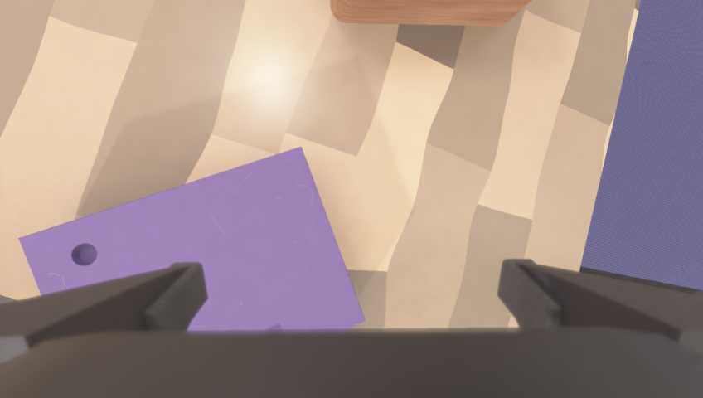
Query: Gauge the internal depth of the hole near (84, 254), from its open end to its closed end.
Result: 0.6 centimetres
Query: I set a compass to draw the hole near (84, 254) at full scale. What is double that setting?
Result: 1.2 centimetres
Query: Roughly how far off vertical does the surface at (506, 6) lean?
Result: 0°
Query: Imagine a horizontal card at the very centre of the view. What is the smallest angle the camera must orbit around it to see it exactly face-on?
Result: 11°
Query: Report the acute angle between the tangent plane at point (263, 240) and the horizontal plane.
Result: 0°
